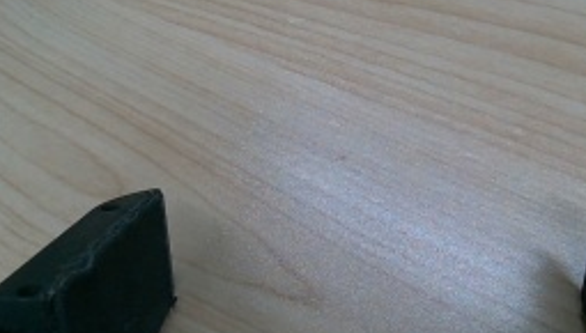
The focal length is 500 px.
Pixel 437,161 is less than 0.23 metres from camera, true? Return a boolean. True
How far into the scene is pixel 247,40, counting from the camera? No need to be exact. 0.13 metres
